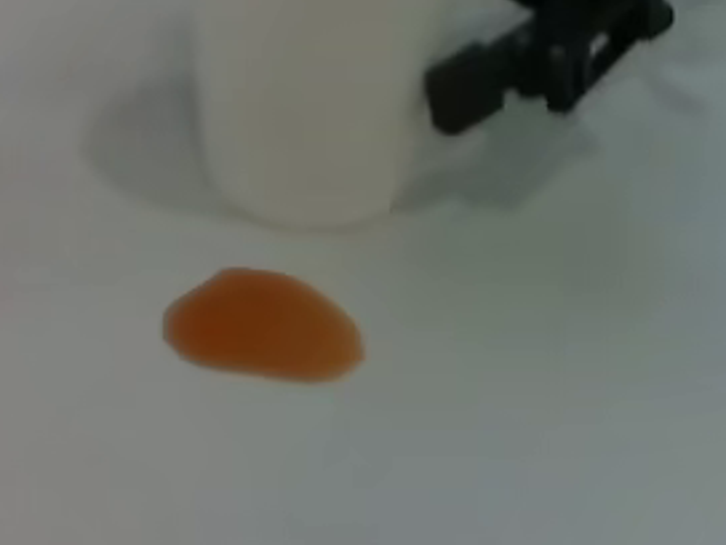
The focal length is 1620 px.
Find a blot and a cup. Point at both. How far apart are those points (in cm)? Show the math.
Blot: pixel (249, 321), depth ≈ 37.4 cm
Cup: pixel (313, 46), depth ≈ 37.7 cm
Offset across the image ≈ 6.5 cm
Depth offset = 37.7 − 37.4 = 0.3 cm
Total distance = √(offset across the image² + depth offset²) = √(6.5² + 0.3²) = 6.5 cm
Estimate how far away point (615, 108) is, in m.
0.485
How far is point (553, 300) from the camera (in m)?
0.400
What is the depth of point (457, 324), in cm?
38.6
